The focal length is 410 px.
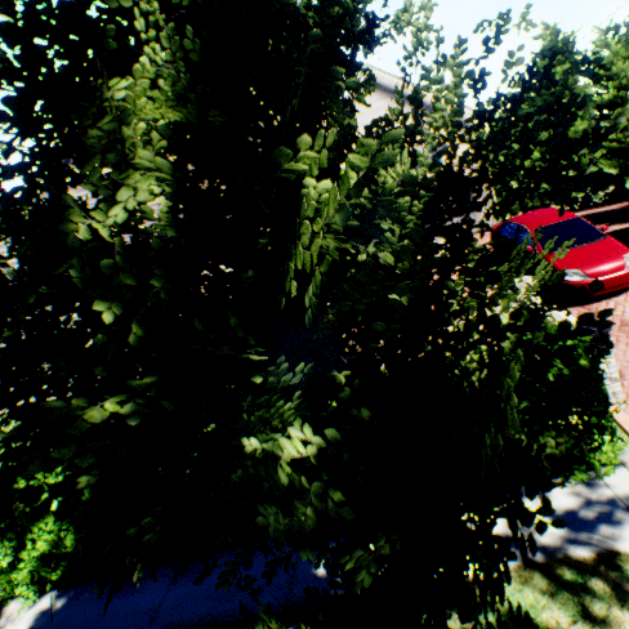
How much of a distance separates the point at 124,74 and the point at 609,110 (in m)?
26.0

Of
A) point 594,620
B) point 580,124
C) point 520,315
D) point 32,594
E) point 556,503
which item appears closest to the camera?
point 520,315

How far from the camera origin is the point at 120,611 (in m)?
5.83

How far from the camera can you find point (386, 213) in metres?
1.55

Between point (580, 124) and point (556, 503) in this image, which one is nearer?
point (556, 503)

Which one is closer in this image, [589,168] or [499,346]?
[499,346]

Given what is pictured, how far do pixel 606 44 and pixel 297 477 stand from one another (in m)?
26.4

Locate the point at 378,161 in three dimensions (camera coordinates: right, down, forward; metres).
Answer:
(0.20, -0.47, 1.22)

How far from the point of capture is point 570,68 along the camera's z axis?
1.92m

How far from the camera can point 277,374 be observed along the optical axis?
158cm

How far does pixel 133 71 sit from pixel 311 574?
5523 millimetres

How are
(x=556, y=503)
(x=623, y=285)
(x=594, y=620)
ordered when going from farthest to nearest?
1. (x=623, y=285)
2. (x=556, y=503)
3. (x=594, y=620)

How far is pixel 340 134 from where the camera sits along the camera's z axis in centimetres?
183

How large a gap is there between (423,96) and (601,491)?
5.33 metres

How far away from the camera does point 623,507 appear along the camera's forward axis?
4.59 m

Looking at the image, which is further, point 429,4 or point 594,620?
point 594,620

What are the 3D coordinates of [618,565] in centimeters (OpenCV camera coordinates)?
(296, 241, 402)

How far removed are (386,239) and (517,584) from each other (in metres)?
4.14

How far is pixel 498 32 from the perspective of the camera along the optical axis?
2141 mm

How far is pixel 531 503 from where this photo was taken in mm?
5097

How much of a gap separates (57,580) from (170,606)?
250 cm

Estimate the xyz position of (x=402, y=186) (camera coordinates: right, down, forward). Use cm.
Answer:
(30, -44, 135)

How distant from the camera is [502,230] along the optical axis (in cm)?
1211
